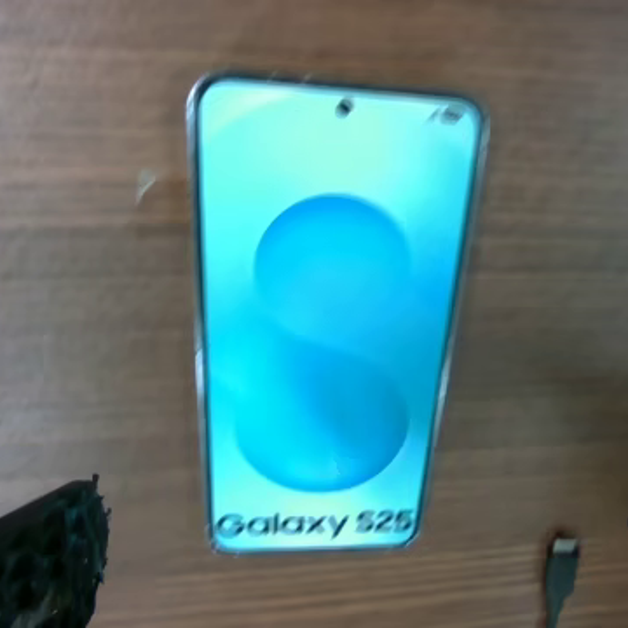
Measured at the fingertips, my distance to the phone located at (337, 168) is 0.09 m.
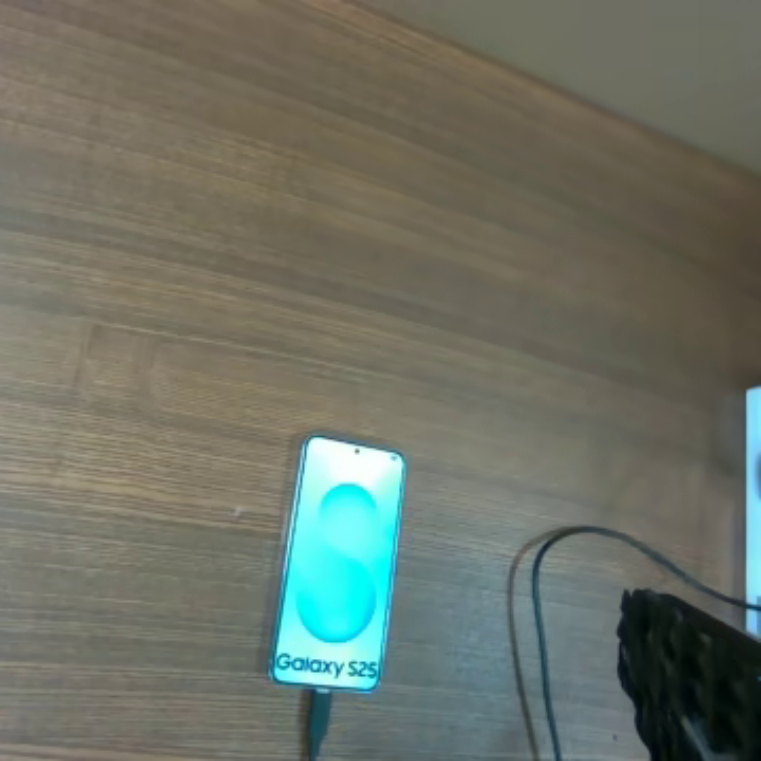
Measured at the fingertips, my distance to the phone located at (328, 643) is 0.33 m.
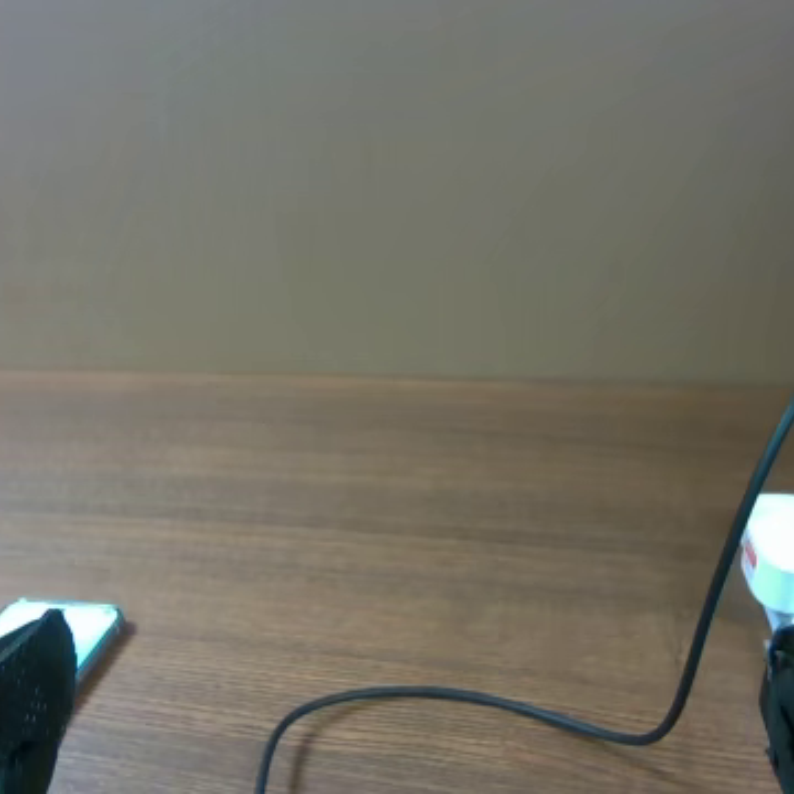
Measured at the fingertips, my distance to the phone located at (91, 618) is 0.33 m.
